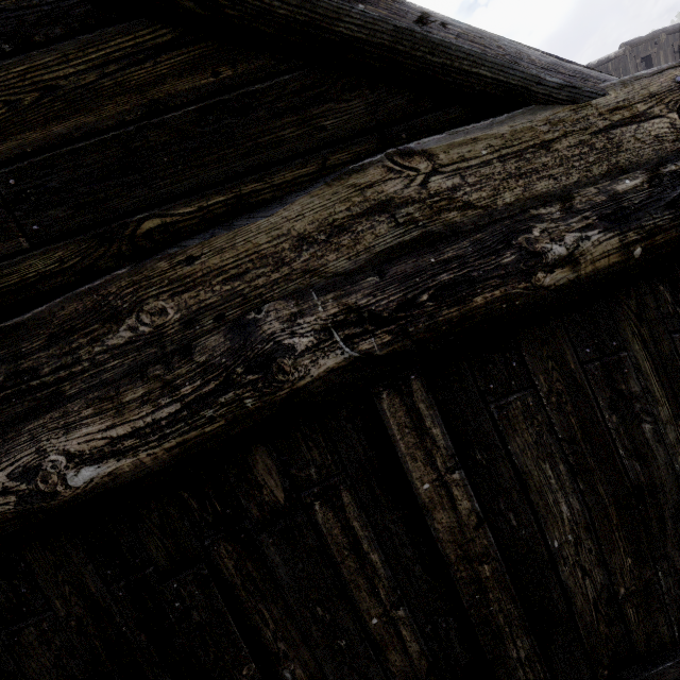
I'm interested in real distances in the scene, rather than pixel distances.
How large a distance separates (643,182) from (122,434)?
2.39 m

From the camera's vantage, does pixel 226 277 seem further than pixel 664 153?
No

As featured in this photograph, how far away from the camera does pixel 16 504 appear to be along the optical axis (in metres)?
1.29

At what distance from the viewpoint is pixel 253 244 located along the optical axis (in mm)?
1359

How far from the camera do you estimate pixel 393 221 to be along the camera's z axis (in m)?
1.40

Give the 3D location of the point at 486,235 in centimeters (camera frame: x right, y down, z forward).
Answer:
(61, -44, 142)

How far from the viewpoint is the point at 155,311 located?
1.37 meters

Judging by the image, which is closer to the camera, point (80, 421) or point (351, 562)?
point (80, 421)

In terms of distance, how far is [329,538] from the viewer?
5.01ft

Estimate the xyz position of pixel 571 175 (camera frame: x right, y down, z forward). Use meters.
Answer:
(1.01, -0.72, 1.48)

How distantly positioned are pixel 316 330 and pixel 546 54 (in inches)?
65.5

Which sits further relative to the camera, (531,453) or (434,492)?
(531,453)

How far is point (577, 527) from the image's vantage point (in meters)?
1.63

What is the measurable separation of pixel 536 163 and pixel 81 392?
6.98ft

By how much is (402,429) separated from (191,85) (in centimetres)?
159

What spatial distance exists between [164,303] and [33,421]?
705mm

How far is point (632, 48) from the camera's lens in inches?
730

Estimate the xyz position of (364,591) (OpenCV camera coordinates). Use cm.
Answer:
(12, 116, 157)

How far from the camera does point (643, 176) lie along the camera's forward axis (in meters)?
1.49

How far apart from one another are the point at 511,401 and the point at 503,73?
4.58 feet

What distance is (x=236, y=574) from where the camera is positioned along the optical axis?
1520mm
